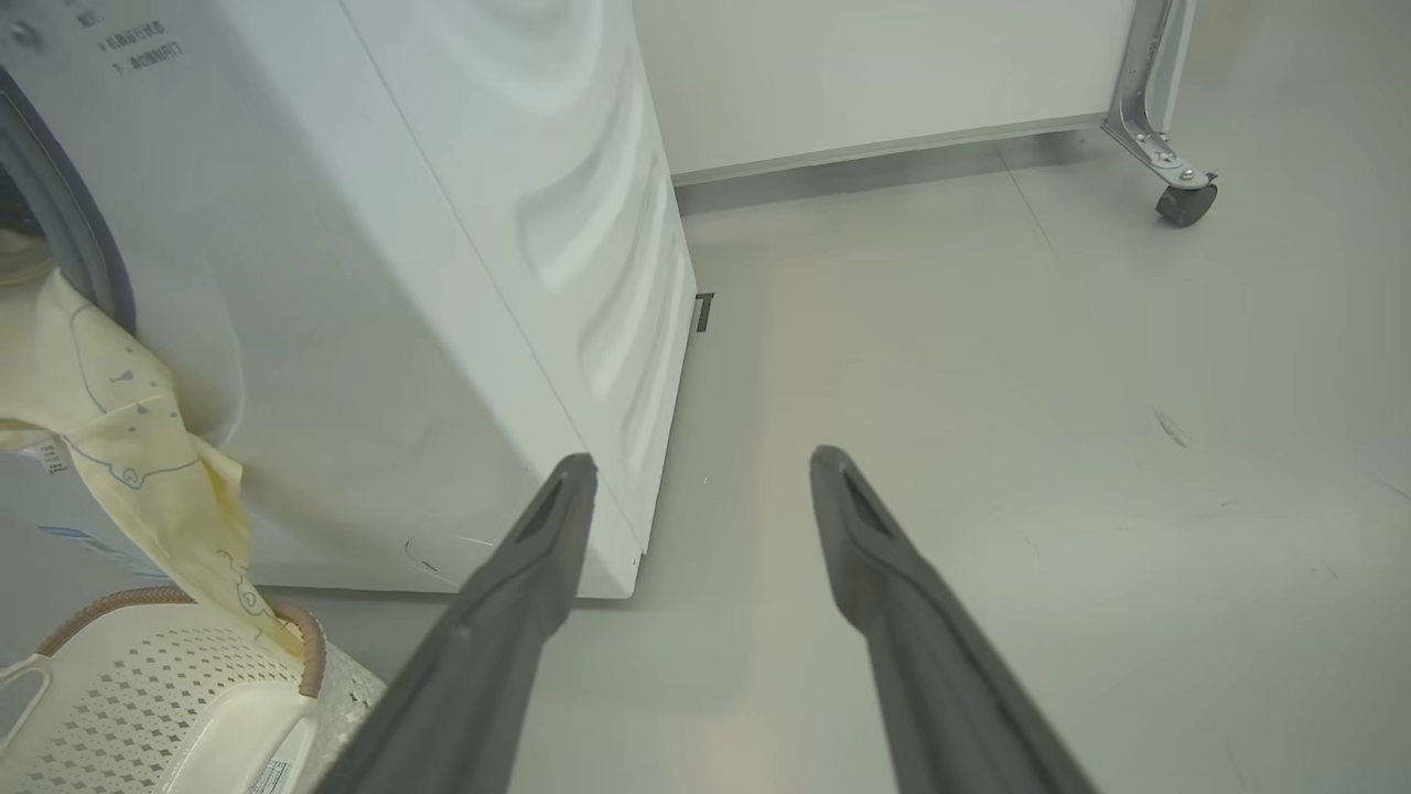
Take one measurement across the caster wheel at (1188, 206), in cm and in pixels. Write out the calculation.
Actual size ~ 6.1 cm
Opposite edges: (1156, 208), (1210, 205)
Size in pixels = sqrt((1210 - 1156)**2 + (208 - 205)**2) = 54 px
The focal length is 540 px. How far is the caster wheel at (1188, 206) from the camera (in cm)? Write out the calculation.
Depth = focal length * actual size / size in pixels = 540 * 6.1 / 54 = 61.0 cm
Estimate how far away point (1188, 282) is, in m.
0.60
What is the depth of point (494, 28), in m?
0.28
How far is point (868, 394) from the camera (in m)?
0.58
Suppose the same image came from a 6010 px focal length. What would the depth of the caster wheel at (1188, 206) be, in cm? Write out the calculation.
Depth = focal length * actual size / size in pixels = 6010 * 6.1 / 54 = 678.9 cm
